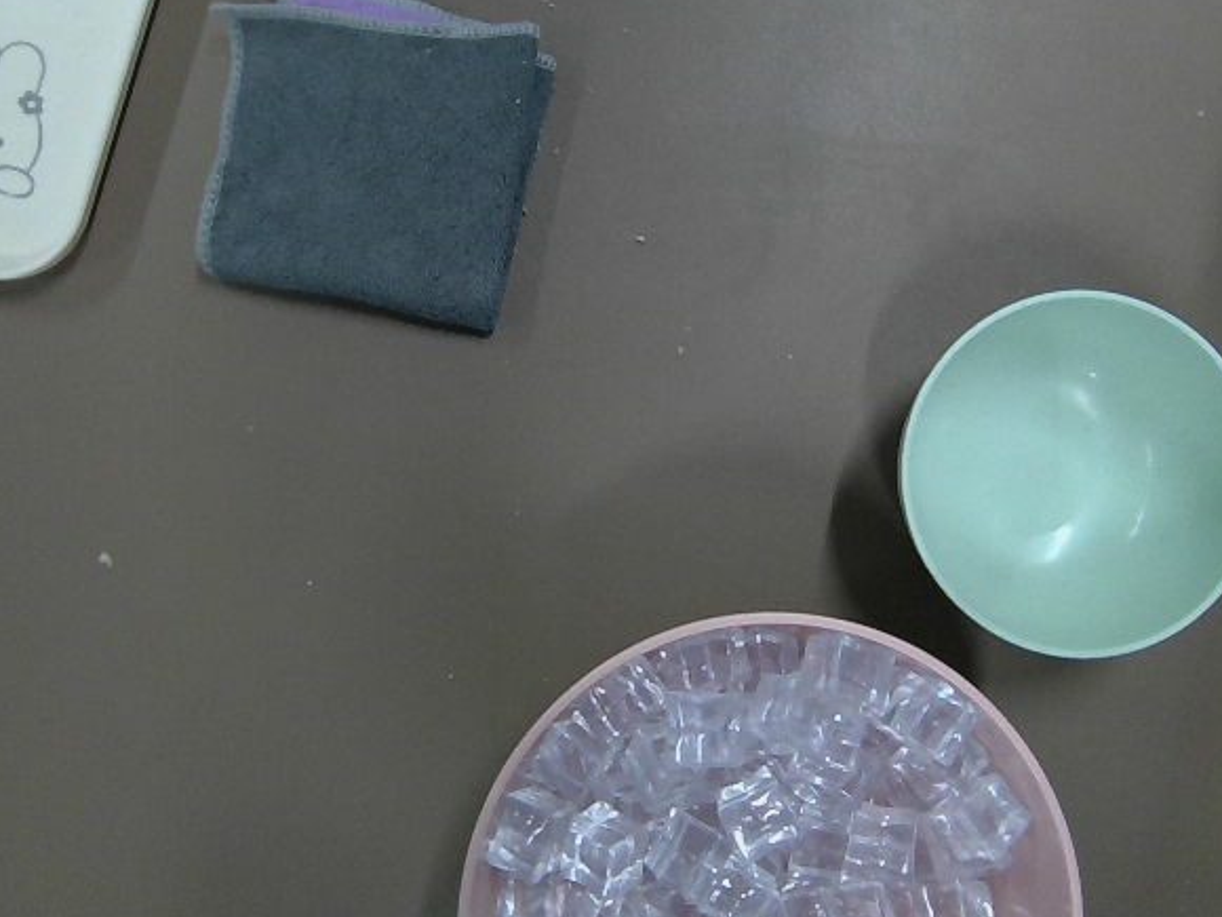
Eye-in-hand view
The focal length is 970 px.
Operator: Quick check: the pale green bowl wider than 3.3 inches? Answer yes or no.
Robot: Yes.
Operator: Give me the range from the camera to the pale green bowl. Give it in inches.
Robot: 15.8 inches.
